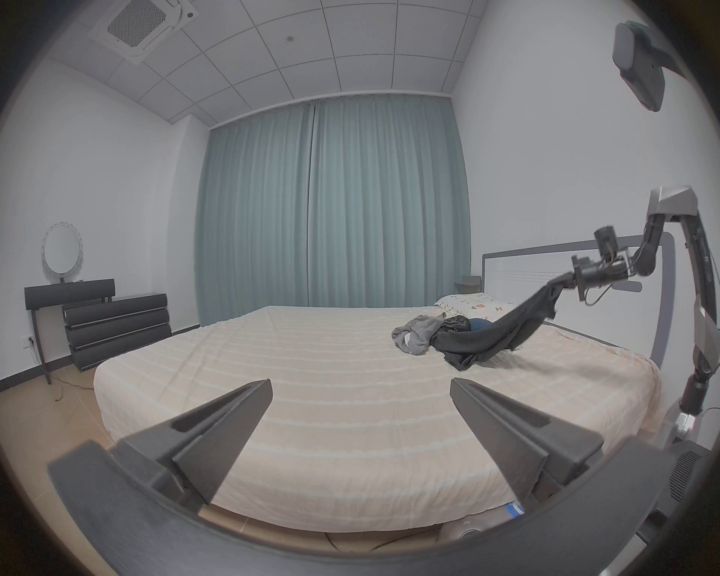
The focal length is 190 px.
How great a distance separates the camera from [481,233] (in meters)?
1.603

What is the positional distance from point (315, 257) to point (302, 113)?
6.063 feet

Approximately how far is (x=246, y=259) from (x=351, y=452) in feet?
7.413

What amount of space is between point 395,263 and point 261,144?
2191 millimetres

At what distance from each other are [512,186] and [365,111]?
1.817 metres

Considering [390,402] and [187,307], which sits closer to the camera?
[390,402]

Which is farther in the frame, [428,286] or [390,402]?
[428,286]

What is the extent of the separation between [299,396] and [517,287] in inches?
55.24

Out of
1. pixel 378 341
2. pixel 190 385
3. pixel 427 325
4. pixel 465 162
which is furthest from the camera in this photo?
pixel 465 162

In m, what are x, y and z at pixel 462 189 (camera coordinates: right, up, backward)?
(1.103, 1.046, -1.789)

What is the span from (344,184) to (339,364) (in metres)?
1.831

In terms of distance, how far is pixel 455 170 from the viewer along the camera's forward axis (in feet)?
5.823

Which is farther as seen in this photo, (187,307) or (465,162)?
(187,307)

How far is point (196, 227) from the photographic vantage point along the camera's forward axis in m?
2.035

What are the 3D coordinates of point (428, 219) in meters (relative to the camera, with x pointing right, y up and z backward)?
(0.706, 0.698, -1.854)

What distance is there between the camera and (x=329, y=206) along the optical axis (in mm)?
1912

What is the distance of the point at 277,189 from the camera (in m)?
1.934

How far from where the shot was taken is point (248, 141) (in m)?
1.910

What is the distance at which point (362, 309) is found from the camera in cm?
158.2

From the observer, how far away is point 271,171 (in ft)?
6.303

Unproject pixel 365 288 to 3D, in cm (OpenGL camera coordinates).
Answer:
(5.6, -1.2, -195.4)

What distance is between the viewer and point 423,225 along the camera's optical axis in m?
1.861

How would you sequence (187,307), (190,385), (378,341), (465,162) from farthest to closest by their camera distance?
1. (187,307)
2. (465,162)
3. (378,341)
4. (190,385)
